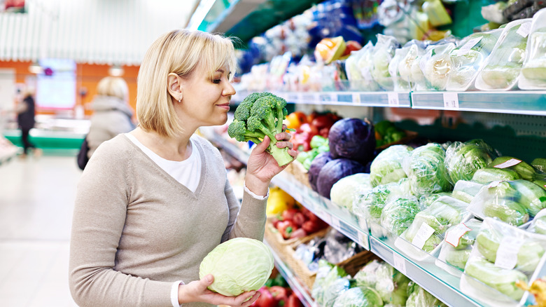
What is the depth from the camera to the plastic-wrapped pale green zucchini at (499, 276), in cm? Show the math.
Opposite edges: (467, 261), (524, 290)
Physical size parallel to the image plane ≈ 13.4 cm
Size in the image = √((524 − 467)² + (290 − 261)²) = 64 px
Focal length ≈ 440 px
Distance = focal length × physical size / size in the image = 440 × 13.4 / 64 = 92.1 cm
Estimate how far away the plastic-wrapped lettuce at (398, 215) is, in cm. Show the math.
Opposite edges: (412, 195), (387, 230)
Physical size parallel to the image plane ≈ 14.0 cm
Size in the image = √((412 − 387)² + (230 − 195)²) = 43 px
Distance = focal length × physical size / size in the image = 440 × 14.0 / 43 = 143.3 cm
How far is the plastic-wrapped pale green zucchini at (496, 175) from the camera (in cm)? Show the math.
Opposite edges: (471, 180), (519, 176)
Physical size parallel to the image plane ≈ 14.1 cm
Size in the image = √((519 − 471)² + (180 − 176)²) = 48 px
Distance = focal length × physical size / size in the image = 440 × 14.1 / 48 = 129.2 cm
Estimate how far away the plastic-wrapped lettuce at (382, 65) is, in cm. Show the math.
Opposite edges: (388, 35), (382, 88)
Physical size parallel to the image plane ≈ 22.2 cm
Size in the image = √((388 − 382)² + (88 − 35)²) = 53 px
Distance = focal length × physical size / size in the image = 440 × 22.2 / 53 = 184.3 cm
